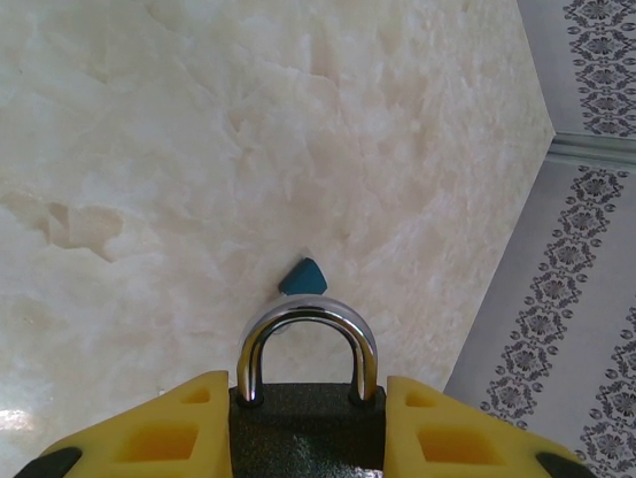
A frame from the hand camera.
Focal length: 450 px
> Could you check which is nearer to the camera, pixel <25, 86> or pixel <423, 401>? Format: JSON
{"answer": "pixel <423, 401>"}
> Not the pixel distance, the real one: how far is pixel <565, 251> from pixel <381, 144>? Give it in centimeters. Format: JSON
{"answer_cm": 47.6}
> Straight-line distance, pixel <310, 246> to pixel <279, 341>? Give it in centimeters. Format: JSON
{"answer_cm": 8.3}
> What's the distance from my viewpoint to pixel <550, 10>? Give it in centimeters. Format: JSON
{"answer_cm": 53.9}
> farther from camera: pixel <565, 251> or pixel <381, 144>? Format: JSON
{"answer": "pixel <565, 251>"}
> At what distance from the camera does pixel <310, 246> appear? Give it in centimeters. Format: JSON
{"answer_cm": 36.9}
